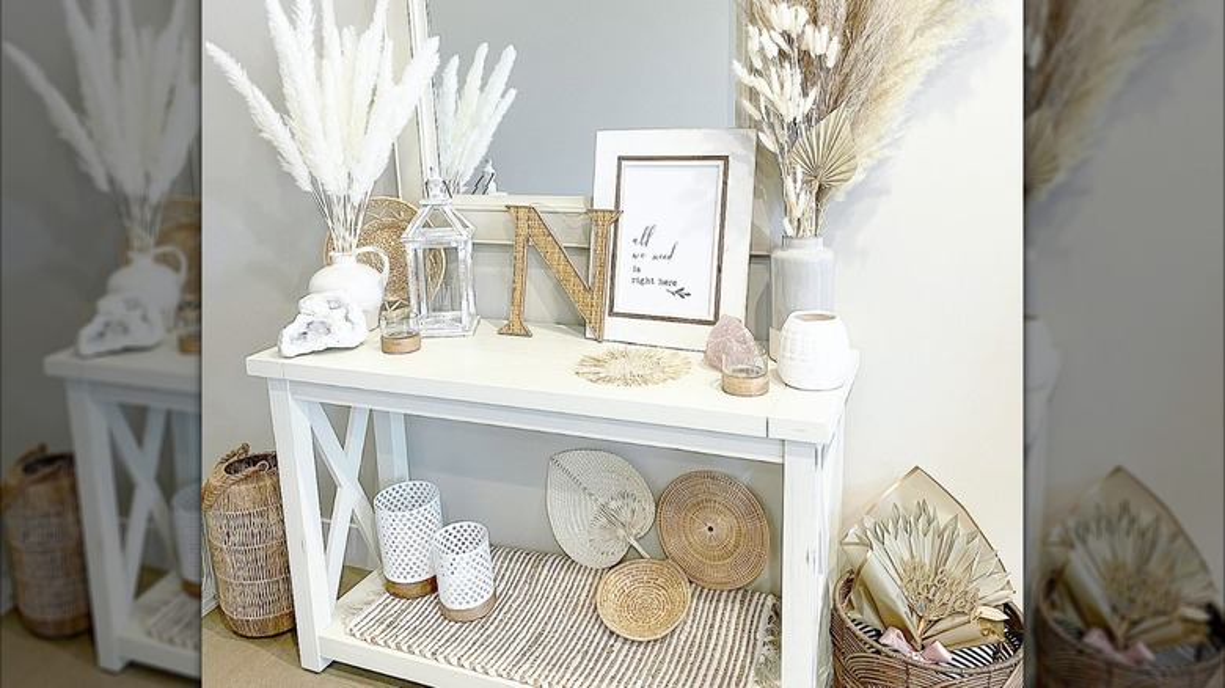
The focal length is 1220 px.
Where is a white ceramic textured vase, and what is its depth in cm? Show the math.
Pixel: (798, 281)
Edges: (771, 357), (817, 236)
Size in the image = sqrt((817 - 771)^2 + (357 - 236)^2) = 129 px
Physical size: about 25.4 cm
Depth = focal length * physical size / size in the image = 1220 * 25.4 / 129 = 240.2 cm
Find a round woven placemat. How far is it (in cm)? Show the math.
Pixel: (713, 530)
Edges: (677, 478), (751, 581)
Size in the image = sqrt((751 - 677)^2 + (581 - 478)^2) = 127 px
Physical size: about 29.0 cm
Depth = focal length * physical size / size in the image = 1220 * 29.0 / 127 = 278.6 cm
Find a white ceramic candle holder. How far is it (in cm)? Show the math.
Pixel: (409, 536)
Edges: (409, 481), (409, 597)
Size in the image = 597 - 481 = 116 px
Physical size: about 27.4 cm
Depth = focal length * physical size / size in the image = 1220 * 27.4 / 116 = 288.2 cm
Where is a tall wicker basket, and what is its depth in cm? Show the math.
Pixel: (248, 544)
Edges: (237, 448), (259, 636)
Size in the image = sqrt((259 - 237)^2 + (636 - 448)^2) = 189 px
Physical size: about 44.9 cm
Depth = focal length * physical size / size in the image = 1220 * 44.9 / 189 = 289.8 cm
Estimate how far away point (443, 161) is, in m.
2.82
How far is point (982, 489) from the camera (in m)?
2.54
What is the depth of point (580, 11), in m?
2.59
